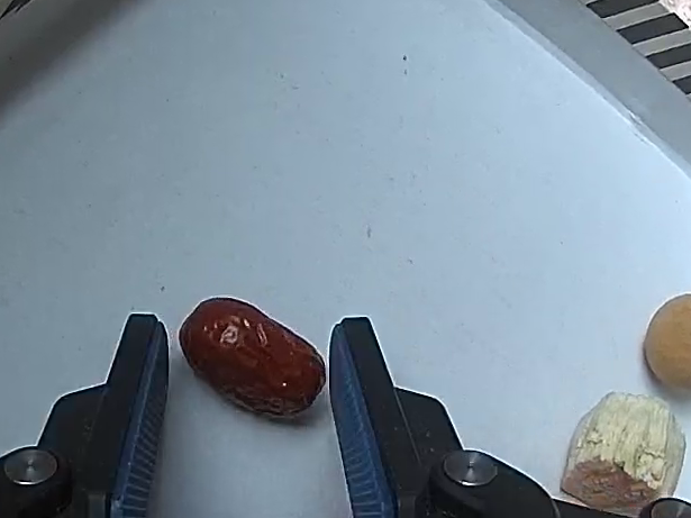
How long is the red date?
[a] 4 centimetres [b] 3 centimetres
[b]
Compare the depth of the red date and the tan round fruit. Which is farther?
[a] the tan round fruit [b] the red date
[a]
